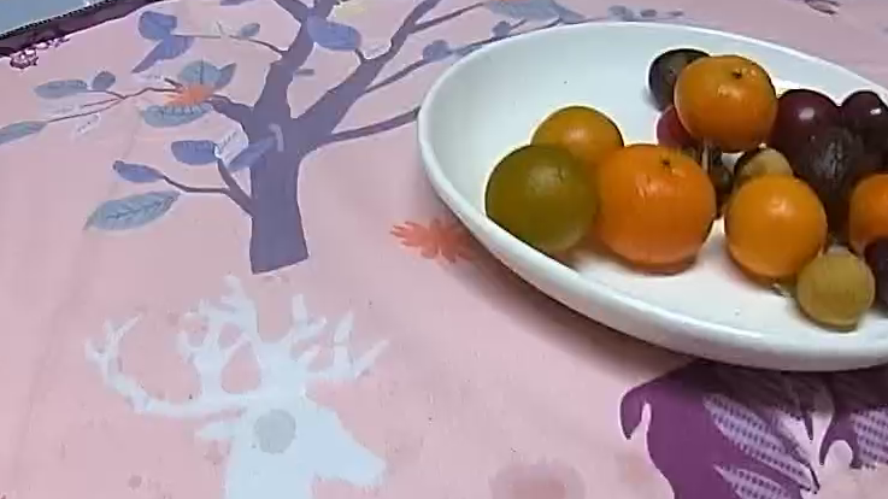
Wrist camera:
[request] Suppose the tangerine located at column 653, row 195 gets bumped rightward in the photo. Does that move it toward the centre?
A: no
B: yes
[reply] A
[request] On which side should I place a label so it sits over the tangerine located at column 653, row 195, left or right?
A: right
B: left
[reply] A
